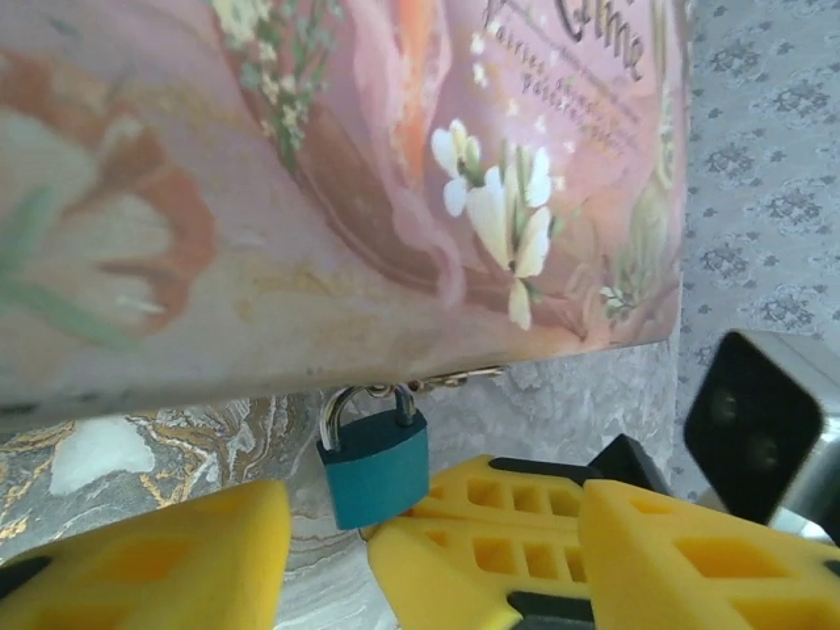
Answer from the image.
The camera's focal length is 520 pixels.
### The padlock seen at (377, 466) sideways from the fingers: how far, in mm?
left: 12 mm

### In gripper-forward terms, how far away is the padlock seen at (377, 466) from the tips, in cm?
around 1.8 cm

